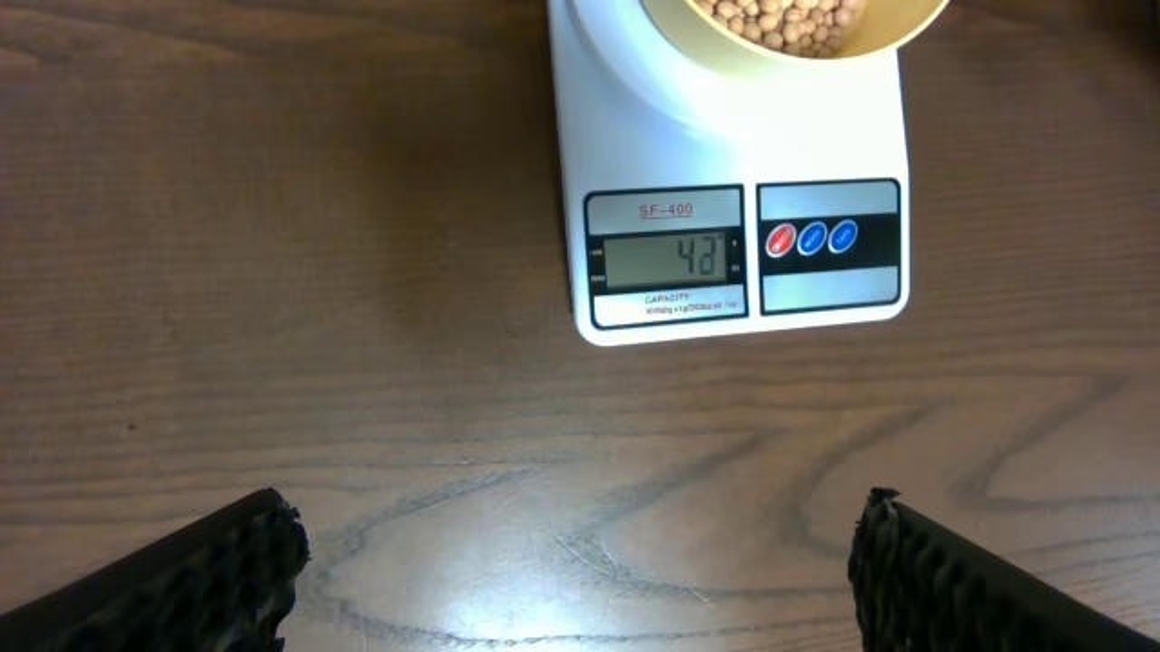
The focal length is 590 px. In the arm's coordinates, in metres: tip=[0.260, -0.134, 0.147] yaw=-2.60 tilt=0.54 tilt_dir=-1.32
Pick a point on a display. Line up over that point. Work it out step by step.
Display: at (678, 259)
Where the gripper would land: (516, 428)
Error right in the picture: about 0.065 m
Error up in the picture: about 0.071 m
Picture right, in the arm's axes = (cos(yaw), sin(yaw)) = (cos(-2.60), sin(-2.60)) = (-0.857, -0.516)
Picture up, in the arm's axes = (-sin(yaw), cos(yaw)) = (0.516, -0.857)
Move = error right * picture right + error up * picture up = 0.065 * (-0.857, -0.516) + 0.071 * (0.516, -0.857) = (-0.019, -0.094) m
New position = tip + move = (0.260, -0.134) + (-0.019, -0.094) = (0.241, -0.228) m
Length of the move = sqrt((-0.019)^2 + (-0.094)^2) = 0.096 m
Lined up before moving (within 0.02 m)? 0.096 >= 0.02, so no
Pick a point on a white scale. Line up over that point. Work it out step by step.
White scale: at (738, 178)
Where the gripper would land: (516, 428)
Error right in the picture: about 0.088 m
Error up in the picture: about 0.104 m
Picture right, in the arm's axes = (cos(yaw), sin(yaw)) = (cos(-2.60), sin(-2.60)) = (-0.857, -0.516)
Picture up, in the arm's axes = (-sin(yaw), cos(yaw)) = (0.516, -0.857)
Move = error right * picture right + error up * picture up = 0.088 * (-0.857, -0.516) + 0.104 * (0.516, -0.857) = (-0.022, -0.135) m
New position = tip + move = (0.260, -0.134) + (-0.022, -0.135) = (0.238, -0.269) m
Length of the move = sqrt((-0.022)^2 + (-0.135)^2) = 0.137 m
Lined up before moving (within 0.02 m)? 0.137 >= 0.02, so no
